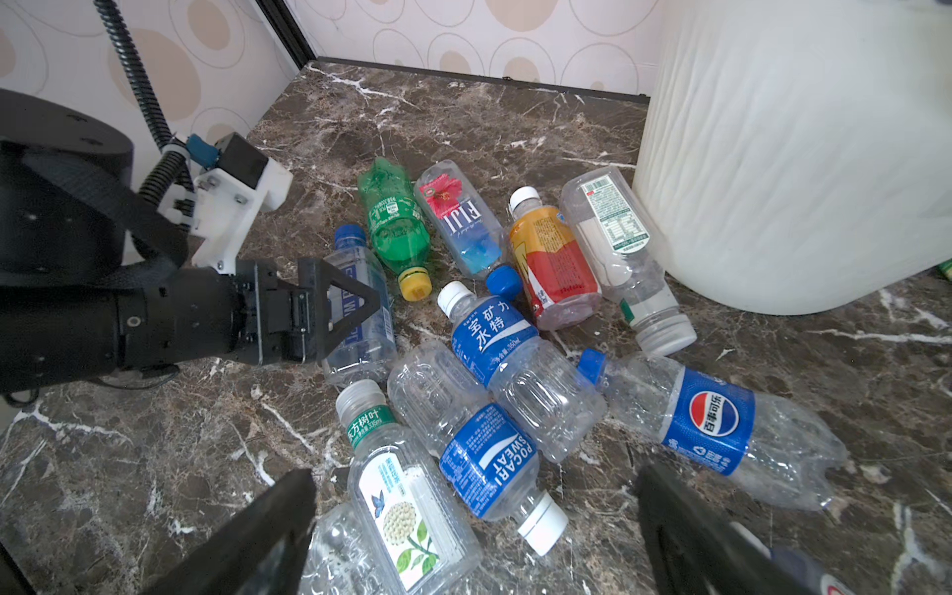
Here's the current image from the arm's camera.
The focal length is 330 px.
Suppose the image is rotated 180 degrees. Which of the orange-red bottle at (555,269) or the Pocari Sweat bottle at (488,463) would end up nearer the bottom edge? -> the orange-red bottle
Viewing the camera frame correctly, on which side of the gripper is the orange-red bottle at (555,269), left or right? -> right
